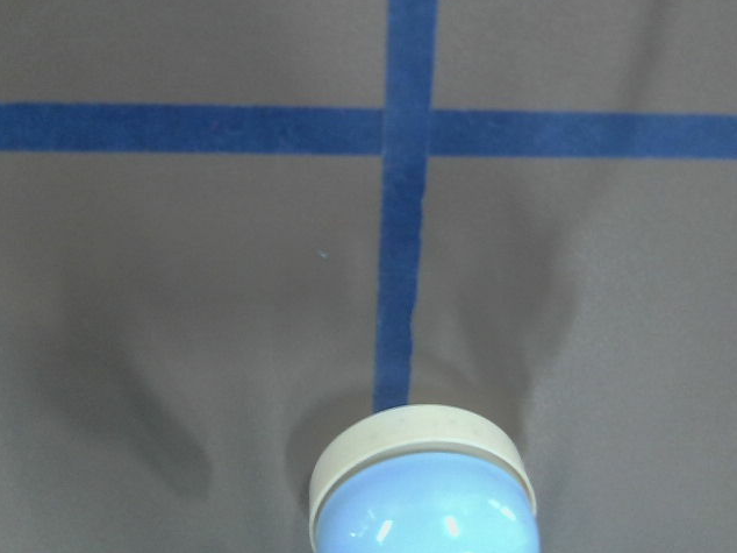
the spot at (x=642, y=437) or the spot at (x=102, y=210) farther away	The spot at (x=642, y=437)
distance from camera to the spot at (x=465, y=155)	127 mm
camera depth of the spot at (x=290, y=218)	130 mm
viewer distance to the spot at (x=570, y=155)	129 mm
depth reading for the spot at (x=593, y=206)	135 mm
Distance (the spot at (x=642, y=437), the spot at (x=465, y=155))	109 mm
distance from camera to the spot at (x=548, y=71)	120 mm
